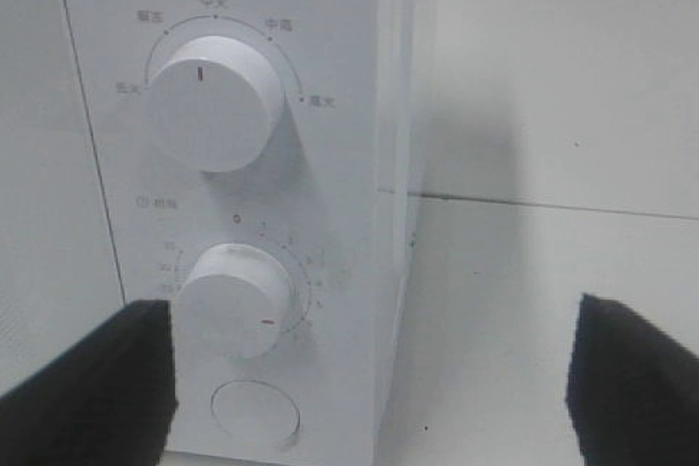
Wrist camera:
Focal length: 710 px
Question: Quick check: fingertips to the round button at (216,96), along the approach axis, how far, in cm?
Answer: Roughly 9.5 cm.

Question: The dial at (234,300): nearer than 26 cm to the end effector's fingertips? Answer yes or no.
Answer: yes

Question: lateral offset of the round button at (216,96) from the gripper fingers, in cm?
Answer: It comes to 4.2 cm to the left.

